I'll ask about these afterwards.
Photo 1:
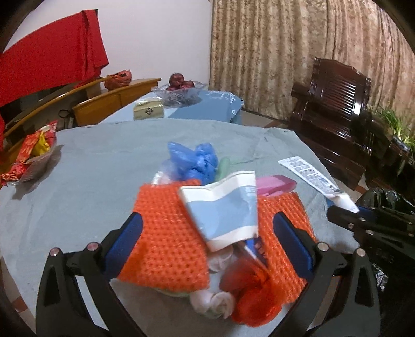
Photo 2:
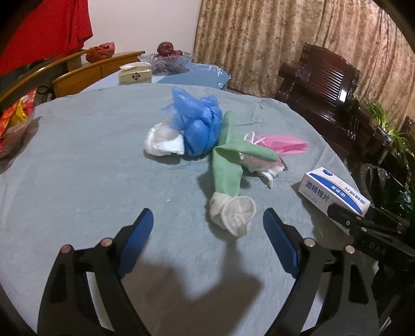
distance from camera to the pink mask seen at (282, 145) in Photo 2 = 18.4 cm.
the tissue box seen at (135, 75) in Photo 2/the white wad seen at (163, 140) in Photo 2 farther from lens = The tissue box.
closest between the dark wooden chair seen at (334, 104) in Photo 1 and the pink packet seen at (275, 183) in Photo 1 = The pink packet.
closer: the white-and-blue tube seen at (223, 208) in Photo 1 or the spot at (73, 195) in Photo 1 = The white-and-blue tube seen at (223, 208) in Photo 1.
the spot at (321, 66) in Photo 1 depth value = 110.0 cm.
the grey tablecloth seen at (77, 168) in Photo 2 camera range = 18.6 cm.
